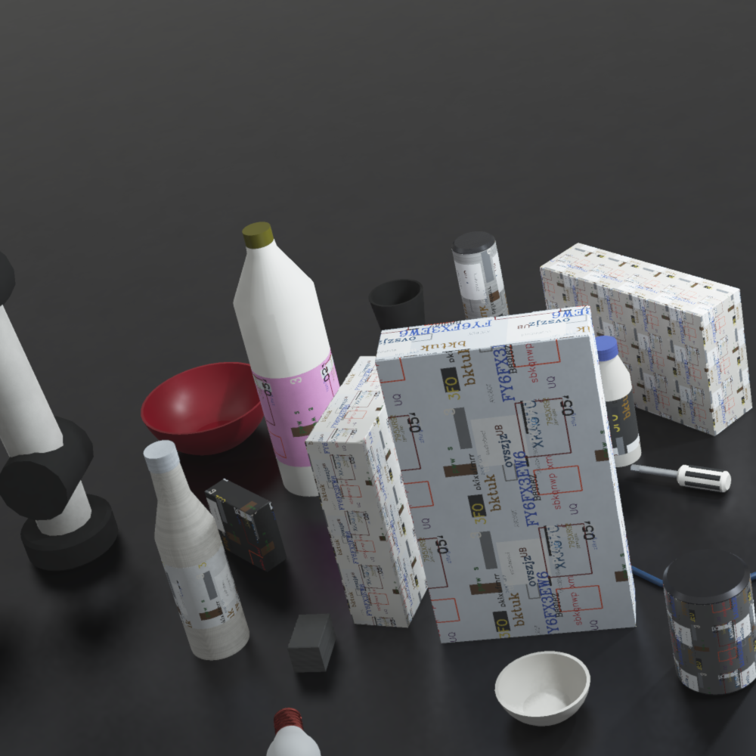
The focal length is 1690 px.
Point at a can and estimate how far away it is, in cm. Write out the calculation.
Pixel: (711, 621)
Endpoints: (703, 550), (721, 694)
Apparent size = √((721 - 703)² + (694 - 550)²) = 145 px
True size ≈ 12.6 cm
Depth = focal length × true size / apparent size = 1690 × 12.6 / 145 = 146.9 cm
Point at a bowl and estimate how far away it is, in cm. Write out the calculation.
Pixel: (543, 687)
Endpoints: (495, 688), (588, 688)
Apparent size = 588 - 495 = 93 px
True size ≈ 8.2 cm
Depth = focal length × true size / apparent size = 1690 × 8.2 / 93 = 149.0 cm
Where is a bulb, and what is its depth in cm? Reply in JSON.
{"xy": [291, 735], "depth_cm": 147.5}
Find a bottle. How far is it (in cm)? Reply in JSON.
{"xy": [618, 403], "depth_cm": 176.3}
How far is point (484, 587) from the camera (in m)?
1.573
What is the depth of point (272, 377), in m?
1.799
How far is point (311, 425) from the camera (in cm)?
182.7
